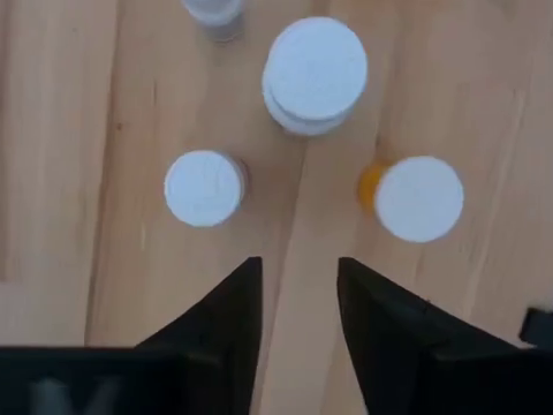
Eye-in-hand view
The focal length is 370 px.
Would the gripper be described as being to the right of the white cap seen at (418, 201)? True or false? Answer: false
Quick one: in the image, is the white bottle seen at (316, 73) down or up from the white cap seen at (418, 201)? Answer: up
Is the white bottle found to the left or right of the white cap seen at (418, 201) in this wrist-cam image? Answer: left
